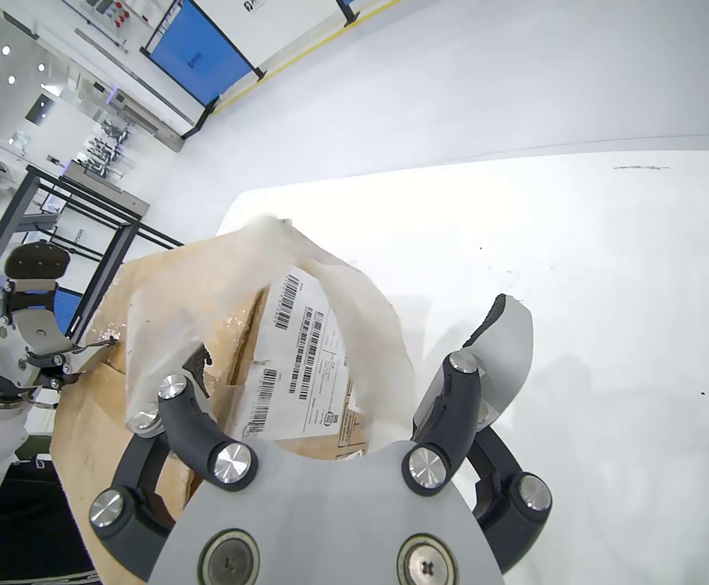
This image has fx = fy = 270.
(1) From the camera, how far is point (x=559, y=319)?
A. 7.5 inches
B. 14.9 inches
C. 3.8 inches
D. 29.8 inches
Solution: A. 7.5 inches
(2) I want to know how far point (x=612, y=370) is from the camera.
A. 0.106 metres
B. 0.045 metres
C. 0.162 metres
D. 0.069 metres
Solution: C. 0.162 metres
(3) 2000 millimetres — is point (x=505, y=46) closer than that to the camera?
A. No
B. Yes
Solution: B. Yes
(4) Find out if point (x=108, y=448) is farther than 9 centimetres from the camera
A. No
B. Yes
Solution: B. Yes
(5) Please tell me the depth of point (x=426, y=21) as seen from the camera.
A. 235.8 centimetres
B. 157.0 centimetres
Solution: B. 157.0 centimetres
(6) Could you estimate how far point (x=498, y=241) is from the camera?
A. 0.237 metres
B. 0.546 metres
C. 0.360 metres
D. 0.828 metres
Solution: A. 0.237 metres
